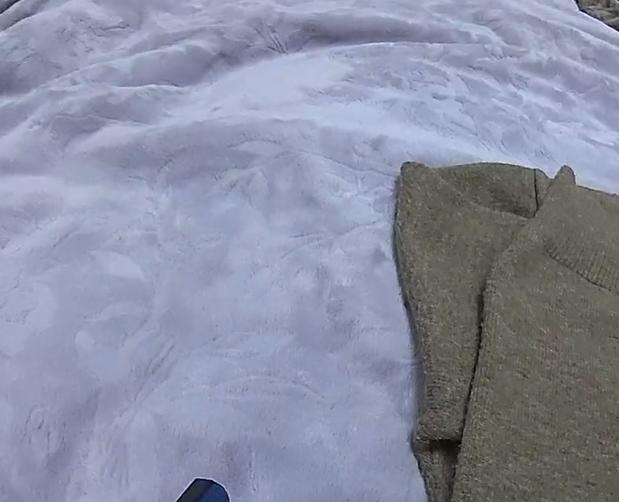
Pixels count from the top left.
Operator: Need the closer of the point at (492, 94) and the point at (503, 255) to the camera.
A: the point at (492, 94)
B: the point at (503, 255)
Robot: B
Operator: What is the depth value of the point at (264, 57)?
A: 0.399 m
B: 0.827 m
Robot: A
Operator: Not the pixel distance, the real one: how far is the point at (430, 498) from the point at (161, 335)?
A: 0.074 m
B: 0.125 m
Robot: B
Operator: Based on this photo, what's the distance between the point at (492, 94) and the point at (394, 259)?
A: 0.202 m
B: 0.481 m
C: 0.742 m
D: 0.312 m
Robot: A
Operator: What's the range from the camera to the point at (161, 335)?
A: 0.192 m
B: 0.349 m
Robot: A
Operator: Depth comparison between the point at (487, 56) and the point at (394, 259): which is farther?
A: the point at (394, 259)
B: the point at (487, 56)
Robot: B
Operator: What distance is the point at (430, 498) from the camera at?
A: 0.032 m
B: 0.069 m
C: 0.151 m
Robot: C
